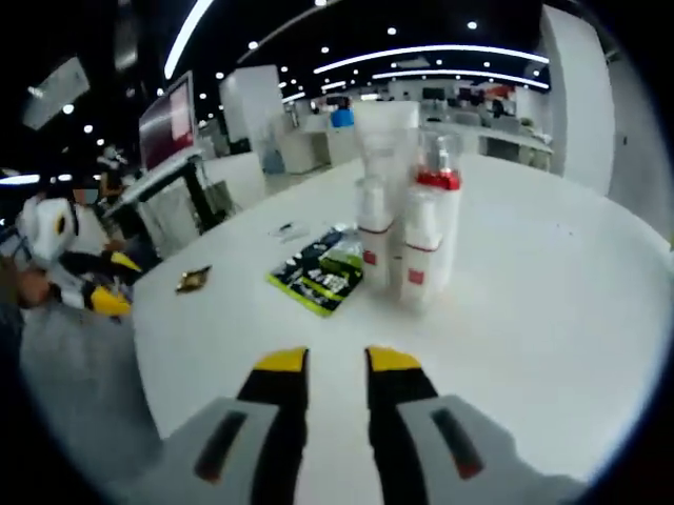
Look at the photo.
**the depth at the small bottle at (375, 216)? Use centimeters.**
around 18.1 cm

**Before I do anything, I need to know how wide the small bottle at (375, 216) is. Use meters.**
around 0.027 m

